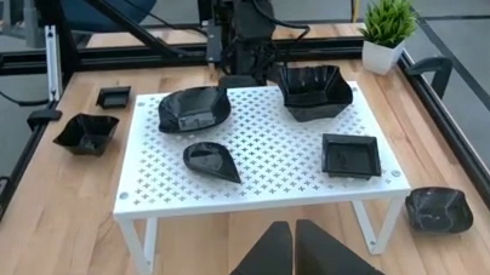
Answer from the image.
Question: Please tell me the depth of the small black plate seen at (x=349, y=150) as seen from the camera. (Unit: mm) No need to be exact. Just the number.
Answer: 443

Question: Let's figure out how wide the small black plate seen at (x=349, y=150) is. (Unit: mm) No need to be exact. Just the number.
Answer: 61

